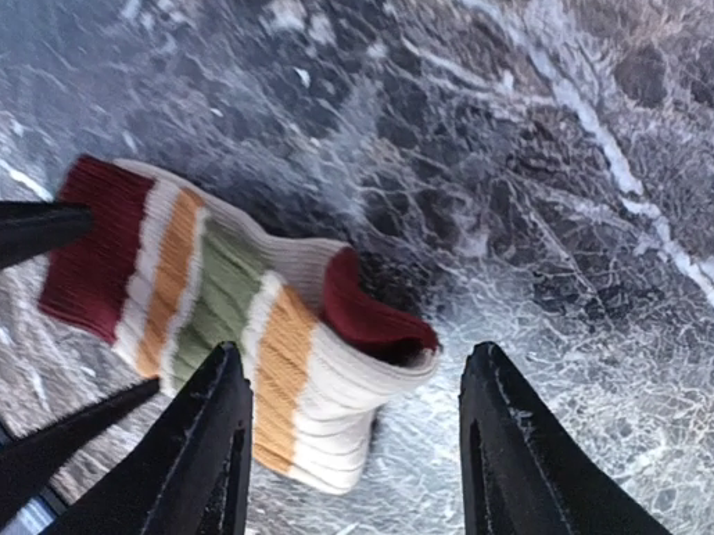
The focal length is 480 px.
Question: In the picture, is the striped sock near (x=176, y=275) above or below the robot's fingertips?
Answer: above

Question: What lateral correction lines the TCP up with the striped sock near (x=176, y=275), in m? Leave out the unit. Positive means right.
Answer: -0.063

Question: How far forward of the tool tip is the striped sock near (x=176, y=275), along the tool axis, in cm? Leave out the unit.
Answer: 6.4

